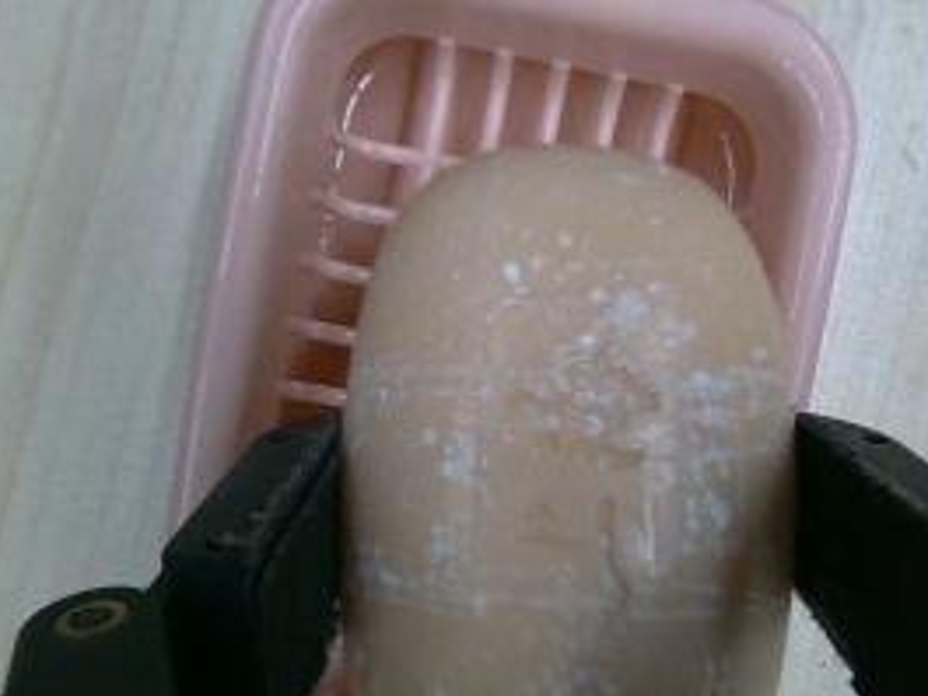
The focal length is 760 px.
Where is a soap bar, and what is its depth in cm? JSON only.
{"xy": [569, 417], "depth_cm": 7.8}
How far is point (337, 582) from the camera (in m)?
0.086
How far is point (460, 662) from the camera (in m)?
0.076
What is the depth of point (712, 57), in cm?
10.9
